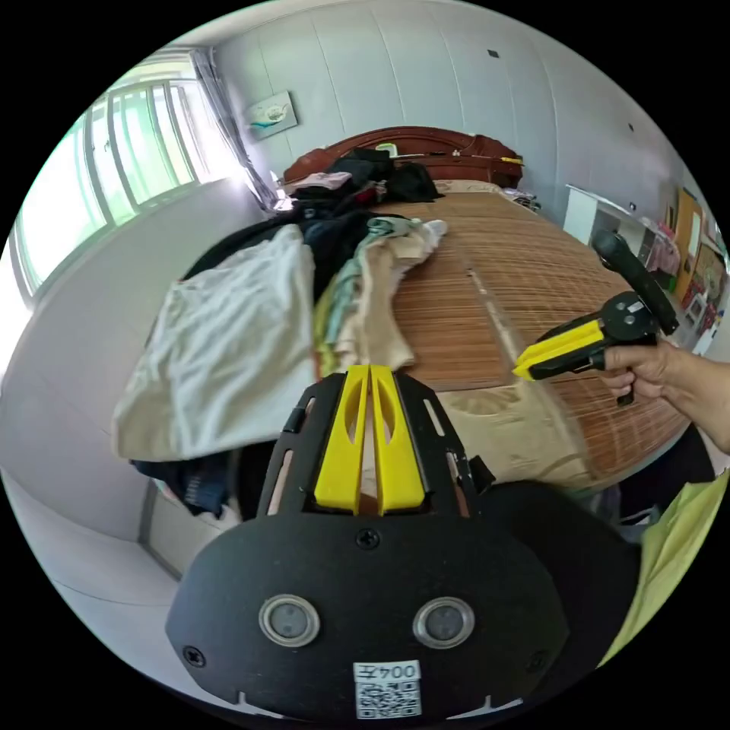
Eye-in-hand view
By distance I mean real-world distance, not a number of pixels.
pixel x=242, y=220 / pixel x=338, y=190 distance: 51 inches.
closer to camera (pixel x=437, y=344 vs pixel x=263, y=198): Pixel x=437, y=344.
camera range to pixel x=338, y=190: 41 inches.
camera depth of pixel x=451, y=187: 57 inches.
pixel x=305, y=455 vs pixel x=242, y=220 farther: Pixel x=242, y=220.
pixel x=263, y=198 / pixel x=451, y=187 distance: 75 inches.
